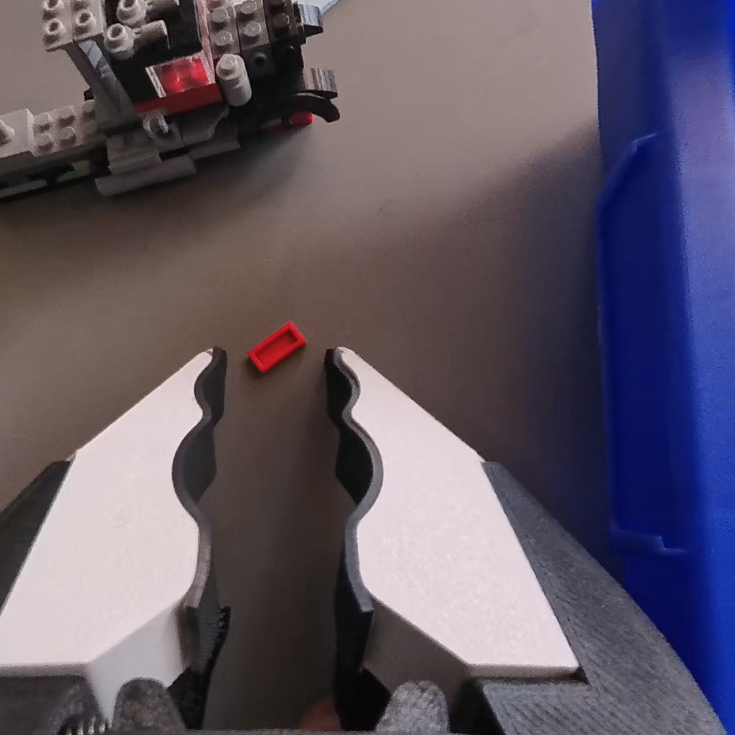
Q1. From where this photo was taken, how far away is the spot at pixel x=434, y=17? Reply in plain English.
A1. 19.2 cm, roughly.

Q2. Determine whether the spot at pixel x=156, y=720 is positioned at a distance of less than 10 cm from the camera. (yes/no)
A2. yes

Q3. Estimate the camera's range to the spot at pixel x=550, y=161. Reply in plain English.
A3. 17.4 cm, roughly.

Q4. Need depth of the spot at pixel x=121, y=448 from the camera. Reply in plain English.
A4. The camera is 9.0 cm from the spot at pixel x=121, y=448.

